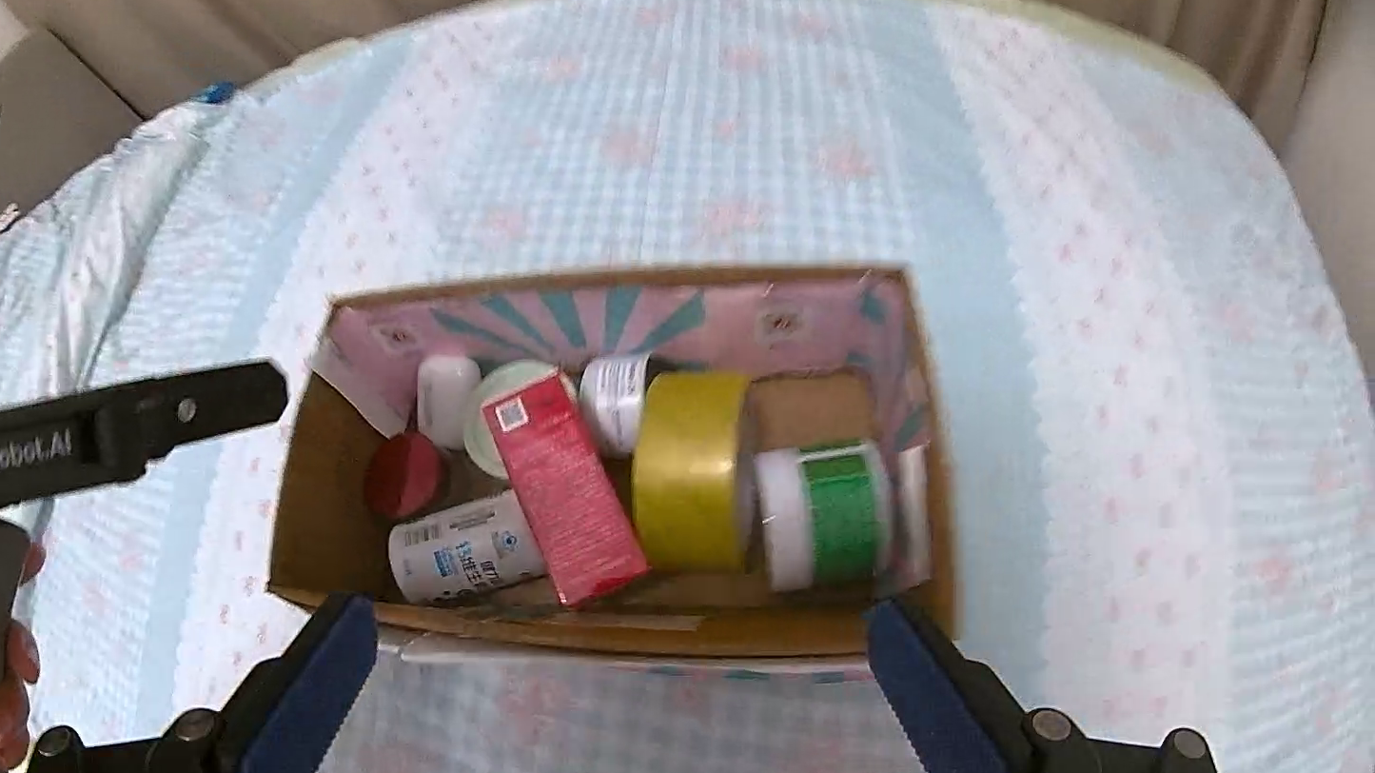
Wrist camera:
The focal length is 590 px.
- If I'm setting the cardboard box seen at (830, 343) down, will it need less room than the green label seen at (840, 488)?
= no
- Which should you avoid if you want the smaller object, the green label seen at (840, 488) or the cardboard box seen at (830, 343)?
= the cardboard box
